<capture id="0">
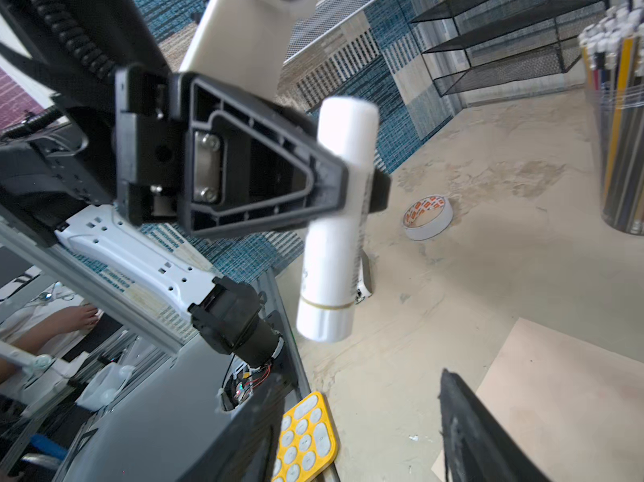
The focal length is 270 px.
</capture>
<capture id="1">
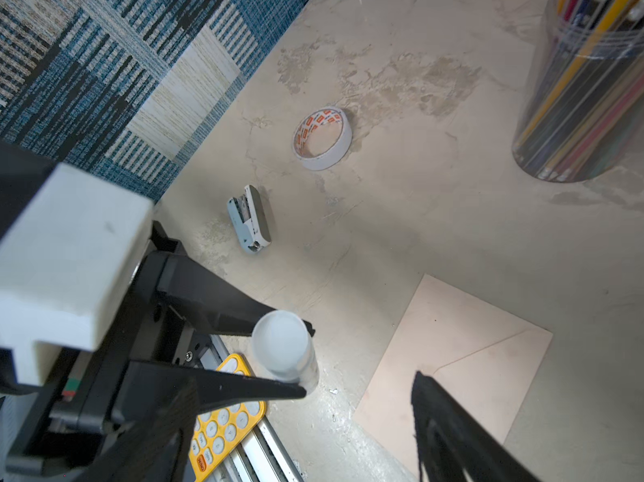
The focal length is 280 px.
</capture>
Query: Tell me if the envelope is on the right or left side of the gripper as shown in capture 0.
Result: Right.
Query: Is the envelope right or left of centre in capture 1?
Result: Right.
